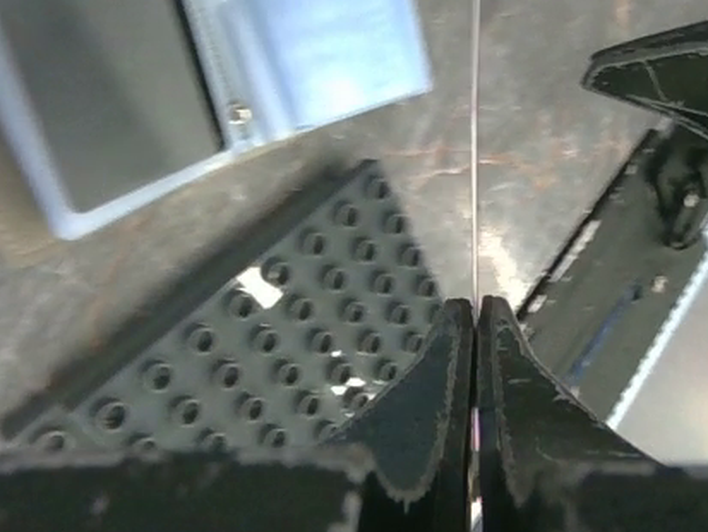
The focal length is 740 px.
Q1. Please report the distance between the lens and the spot at 38,426. (Unit: millimeters)
A1. approx. 231 mm

Q2. is the spot at 198,210 closer than 370 mm to the camera
A2. yes

Q3. Need the farther of the spot at 415,285 and the spot at 669,450 from the camera.
A3. the spot at 669,450

Q4. Would you say the spot at 530,297 or the spot at 69,59 is farther from the camera?
A4. the spot at 530,297

Q5. How far back from the lens is the spot at 678,213? (Unit: millimeters)
A5. approx. 430 mm

Q6. How much is the distance from the spot at 530,297 to the spot at 38,426? (Unit: millimeters)
A6. approx. 233 mm

